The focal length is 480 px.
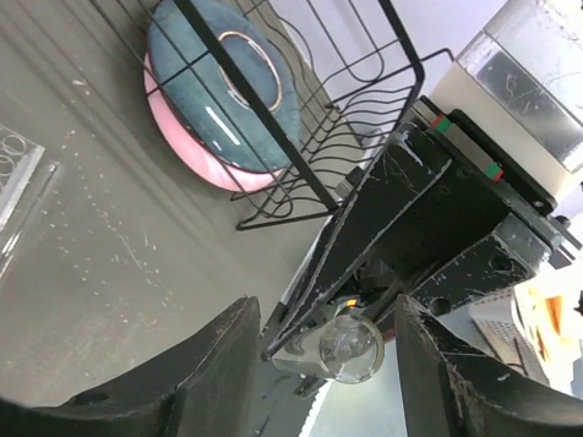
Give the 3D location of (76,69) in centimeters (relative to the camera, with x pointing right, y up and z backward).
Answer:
(-19.6, 13.6, -45.7)

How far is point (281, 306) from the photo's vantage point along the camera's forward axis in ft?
1.90

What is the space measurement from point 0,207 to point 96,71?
176 mm

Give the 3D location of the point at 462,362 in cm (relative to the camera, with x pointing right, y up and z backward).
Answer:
(3.2, -2.7, -8.7)

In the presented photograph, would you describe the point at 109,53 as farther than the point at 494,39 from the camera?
Yes

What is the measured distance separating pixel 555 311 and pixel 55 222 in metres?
0.92

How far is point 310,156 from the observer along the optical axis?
0.67 metres

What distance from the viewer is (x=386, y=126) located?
2.373 feet

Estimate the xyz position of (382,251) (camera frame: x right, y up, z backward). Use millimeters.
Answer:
(38, -14, -199)

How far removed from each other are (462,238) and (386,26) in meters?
0.54

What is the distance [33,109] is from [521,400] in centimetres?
45.1

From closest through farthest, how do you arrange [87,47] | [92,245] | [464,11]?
[92,245]
[87,47]
[464,11]

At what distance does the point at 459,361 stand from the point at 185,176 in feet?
1.51

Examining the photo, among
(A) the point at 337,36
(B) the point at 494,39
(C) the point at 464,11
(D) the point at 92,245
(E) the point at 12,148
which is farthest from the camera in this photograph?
(A) the point at 337,36

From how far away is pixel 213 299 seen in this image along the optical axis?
51.1 centimetres

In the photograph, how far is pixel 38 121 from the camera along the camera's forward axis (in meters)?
0.42

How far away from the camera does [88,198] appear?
1.436 feet

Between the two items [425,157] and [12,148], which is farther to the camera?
[12,148]

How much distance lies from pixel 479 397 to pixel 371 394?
0.64 m

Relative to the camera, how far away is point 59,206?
418 mm

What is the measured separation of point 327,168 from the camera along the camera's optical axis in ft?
2.28

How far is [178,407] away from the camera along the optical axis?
0.07 meters
